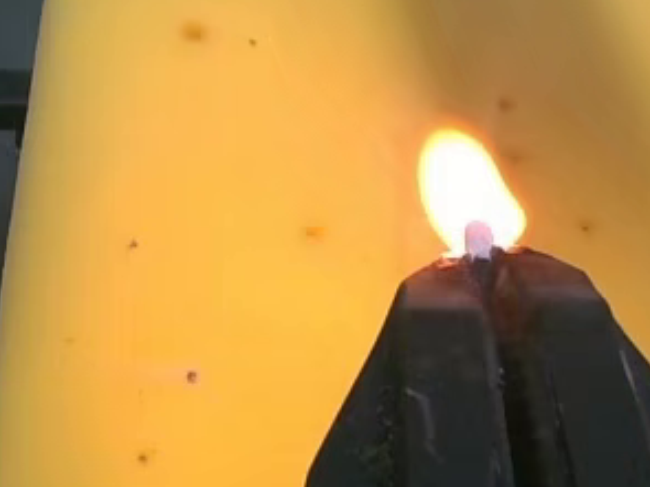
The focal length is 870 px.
straight-line distance the burning match seen at (477, 243) to the spot at pixel (313, 7)	12.4 cm
spatial distance the spot at pixel (505, 137) to the spot at pixel (232, 417)	9.1 cm
estimated depth of the burning match seen at (477, 243)	10.0 cm
spatial distance the spot at pixel (573, 485) to the spot at pixel (386, 12)	16.7 cm
